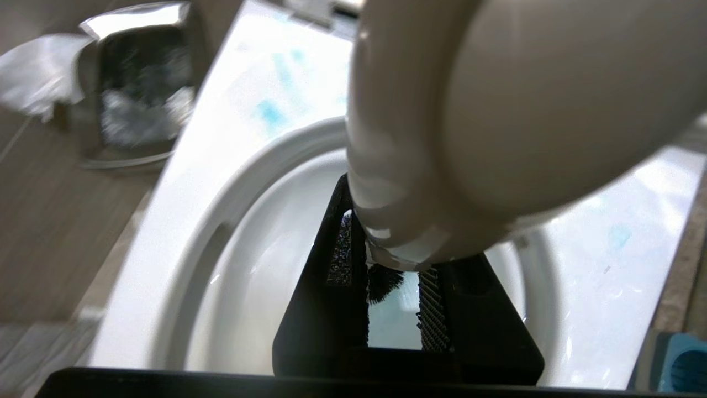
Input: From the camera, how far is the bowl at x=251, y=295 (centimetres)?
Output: Estimated at 36.8 centimetres.
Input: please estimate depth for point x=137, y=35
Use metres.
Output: Approximately 0.479 metres.
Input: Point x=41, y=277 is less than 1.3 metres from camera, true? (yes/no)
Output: Yes
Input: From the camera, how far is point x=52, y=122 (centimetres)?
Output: It's about 50.2 centimetres away.
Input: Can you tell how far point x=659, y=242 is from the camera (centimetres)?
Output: That's 25.6 centimetres.
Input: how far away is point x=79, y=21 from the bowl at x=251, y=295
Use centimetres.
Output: ~45.1 centimetres
